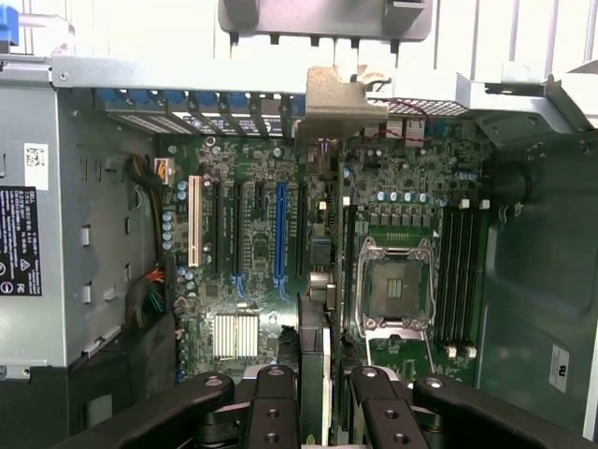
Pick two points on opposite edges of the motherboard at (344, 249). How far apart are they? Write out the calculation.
Physical size ≈ 31.5 cm
Endpoints: (162, 247), (483, 251)
Size in the image = √((483 - 162)² + (251 - 247)²) = 321 px
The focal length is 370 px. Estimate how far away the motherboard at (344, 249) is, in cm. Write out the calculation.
Depth = focal length · physical size / size in the image = 370 · 31.5 / 321 = 36.3 cm
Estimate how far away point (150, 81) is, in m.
0.199
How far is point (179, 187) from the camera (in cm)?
34.8
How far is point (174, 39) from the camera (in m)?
0.357
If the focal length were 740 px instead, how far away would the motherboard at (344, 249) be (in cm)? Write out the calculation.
Depth = focal length · physical size / size in the image = 740 · 31.5 / 321 = 72.6 cm
